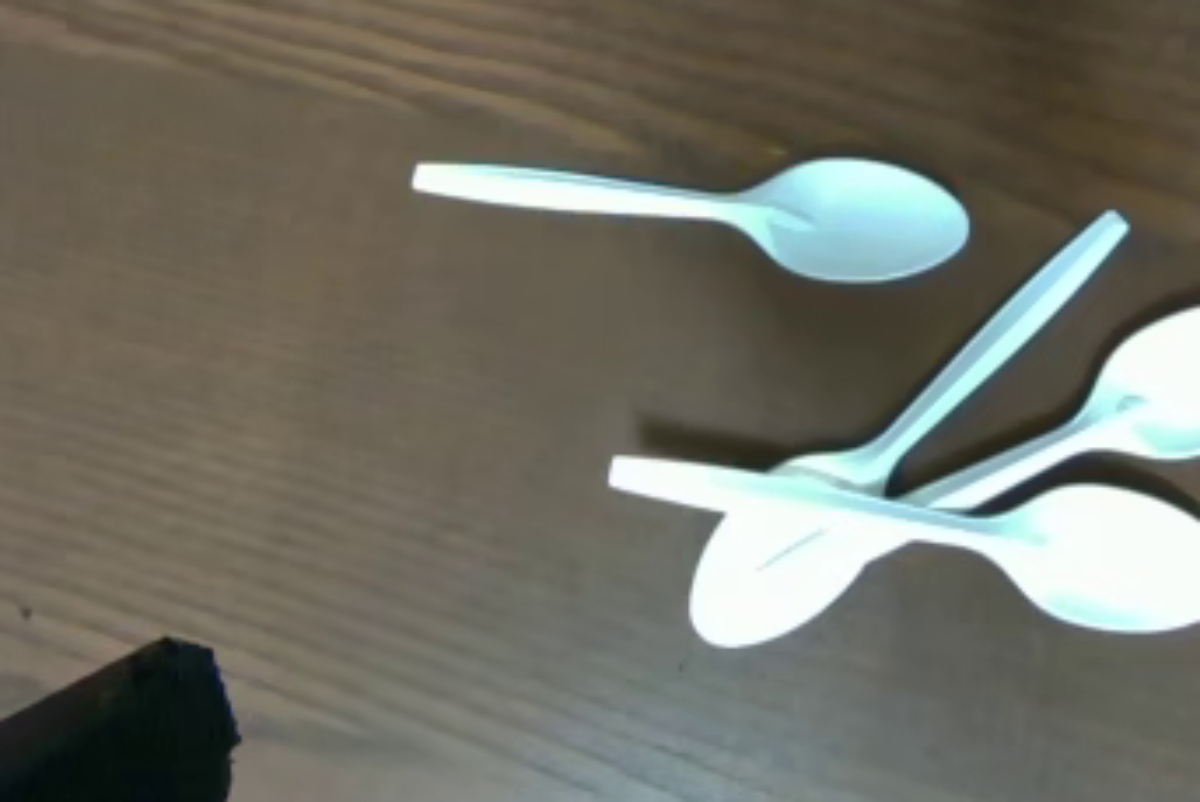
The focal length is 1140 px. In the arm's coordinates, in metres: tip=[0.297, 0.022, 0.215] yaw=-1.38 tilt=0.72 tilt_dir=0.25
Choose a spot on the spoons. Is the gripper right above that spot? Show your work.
Spoons: pixel (1194, 379)
Going straight down, the gripper lands at: (782, 635)
Offset right in the picture ≈ 0.114 m
Offset up in the picture ≈ 0.070 m
Picture right, in the arm's axes = (cos(yaw), sin(yaw)) = (cos(-1.38), sin(-1.38)) = (0.190, -0.982)
Picture up, in the arm's axes = (-sin(yaw), cos(yaw)) = (0.982, 0.190)
Move = offset right * picture right + offset up * picture up = 0.114 * (0.190, -0.982) + 0.070 * (0.982, 0.190) = (0.090, -0.099) m
New position = tip + move = (0.297, 0.022) + (0.090, -0.099) = (0.387, -0.077) m
Distance to move = sqrt(0.090^2 + (-0.099)^2) = 0.134 m
Lined up (within 0.02 m)? 0.134 >= 0.02, so no
